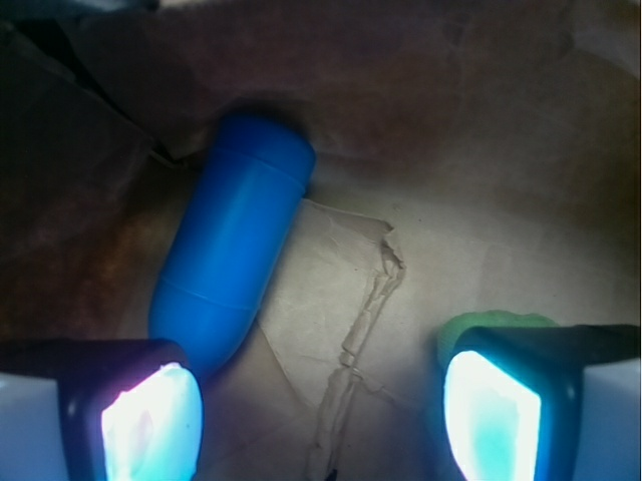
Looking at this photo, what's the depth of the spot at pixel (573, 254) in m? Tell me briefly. Its depth is about 0.119 meters.
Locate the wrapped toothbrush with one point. I don't see a wrapped toothbrush.
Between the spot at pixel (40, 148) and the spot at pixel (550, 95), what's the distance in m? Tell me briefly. 0.141 meters or so.
